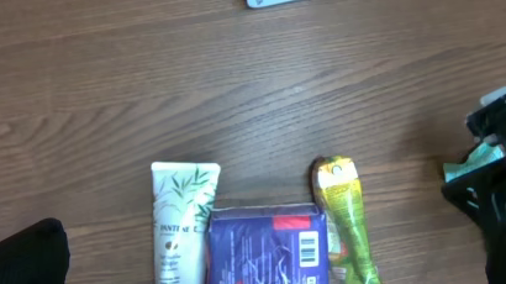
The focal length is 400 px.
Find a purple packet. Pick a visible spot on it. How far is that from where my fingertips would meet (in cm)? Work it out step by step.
Where the fingertips would meet: pixel (266, 240), depth ≈ 9.5 cm
Purple packet: pixel (267, 240), depth ≈ 39.2 cm
Ahead = object depth − fingertip depth = 39.2 − 9.5 = 29.7 cm
Right of the fingertips ≈ -0.3 cm
Down from the fingertips ≈ 10.4 cm
Total distance = √(ahead² + right² + down²) = √(29.7² + (-0.3)² + 10.4²) = 31.5 cm
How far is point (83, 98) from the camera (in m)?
0.45
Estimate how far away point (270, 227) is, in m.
0.39
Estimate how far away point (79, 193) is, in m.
0.43
